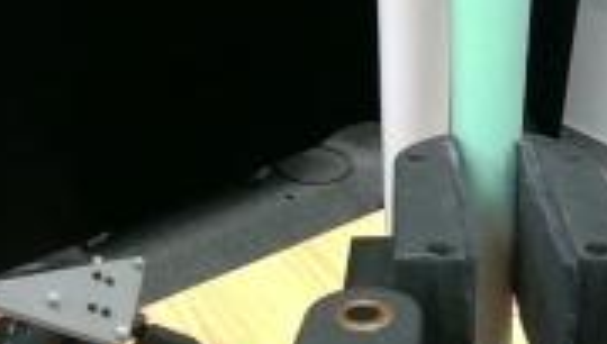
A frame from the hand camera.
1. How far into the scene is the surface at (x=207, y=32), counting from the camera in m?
1.57 m
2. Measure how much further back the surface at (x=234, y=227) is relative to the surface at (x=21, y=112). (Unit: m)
0.27 m
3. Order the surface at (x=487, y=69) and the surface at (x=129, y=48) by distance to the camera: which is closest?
The surface at (x=487, y=69)
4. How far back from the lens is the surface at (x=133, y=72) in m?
1.53 m
